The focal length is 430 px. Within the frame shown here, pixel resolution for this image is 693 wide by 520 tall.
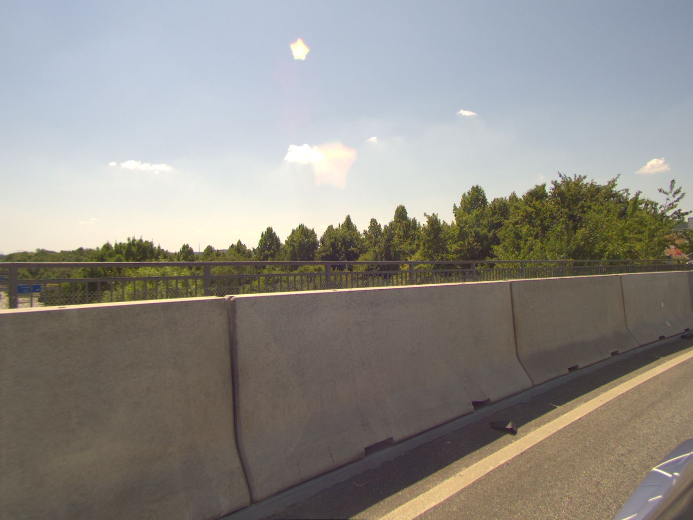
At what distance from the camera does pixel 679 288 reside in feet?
29.1

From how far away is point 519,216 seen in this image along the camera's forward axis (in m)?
28.8

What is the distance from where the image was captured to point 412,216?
5281 cm

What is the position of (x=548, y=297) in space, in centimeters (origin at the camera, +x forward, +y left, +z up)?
(551, -250, -44)

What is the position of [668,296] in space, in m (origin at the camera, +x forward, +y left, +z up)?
(8.38, -5.96, -0.65)

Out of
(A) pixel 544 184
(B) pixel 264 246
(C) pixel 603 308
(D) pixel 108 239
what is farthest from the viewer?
(B) pixel 264 246

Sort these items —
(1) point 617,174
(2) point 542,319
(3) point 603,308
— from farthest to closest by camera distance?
(1) point 617,174, (3) point 603,308, (2) point 542,319

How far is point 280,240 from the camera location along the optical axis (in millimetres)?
78371

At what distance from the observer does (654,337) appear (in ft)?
24.4

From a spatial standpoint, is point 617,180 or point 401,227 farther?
point 401,227

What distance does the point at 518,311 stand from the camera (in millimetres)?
5029

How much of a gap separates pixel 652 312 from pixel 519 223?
20.8 m

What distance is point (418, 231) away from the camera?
1688 inches

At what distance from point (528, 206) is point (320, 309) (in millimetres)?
21920

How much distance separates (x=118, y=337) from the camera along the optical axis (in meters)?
24.3

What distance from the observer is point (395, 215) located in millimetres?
53246

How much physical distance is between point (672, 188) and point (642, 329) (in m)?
18.1

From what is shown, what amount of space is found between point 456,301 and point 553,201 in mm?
28699

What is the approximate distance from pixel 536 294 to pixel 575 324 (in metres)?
1.10

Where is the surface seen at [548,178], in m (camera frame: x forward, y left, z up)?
(30.26, -13.75, 5.37)

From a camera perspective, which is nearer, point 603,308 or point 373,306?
point 603,308

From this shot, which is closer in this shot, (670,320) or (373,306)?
(670,320)

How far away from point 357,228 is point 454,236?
23.3 meters
